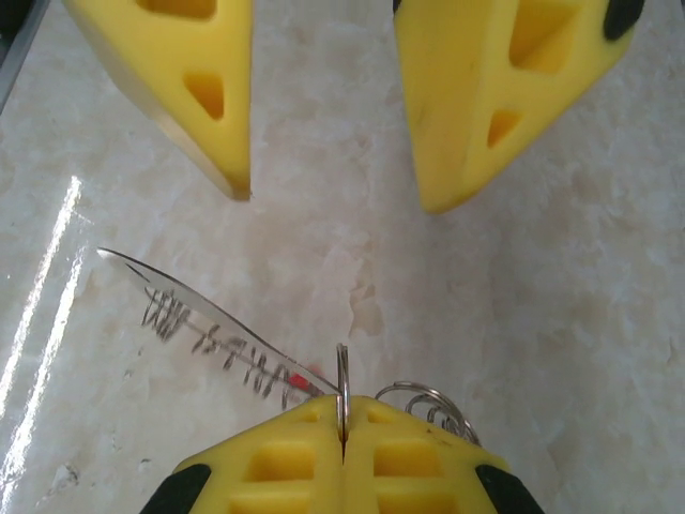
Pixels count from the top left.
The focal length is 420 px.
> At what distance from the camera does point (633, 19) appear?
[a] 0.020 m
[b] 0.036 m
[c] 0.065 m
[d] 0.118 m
[c] 0.065 m
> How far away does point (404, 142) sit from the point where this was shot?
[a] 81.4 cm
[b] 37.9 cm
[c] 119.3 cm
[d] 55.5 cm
[b] 37.9 cm
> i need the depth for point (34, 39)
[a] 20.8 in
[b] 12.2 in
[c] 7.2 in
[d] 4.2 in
[b] 12.2 in
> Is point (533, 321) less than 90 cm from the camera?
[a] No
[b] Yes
[b] Yes
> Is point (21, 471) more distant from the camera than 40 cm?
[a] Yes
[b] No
[b] No
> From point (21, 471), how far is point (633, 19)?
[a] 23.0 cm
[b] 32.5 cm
[b] 32.5 cm
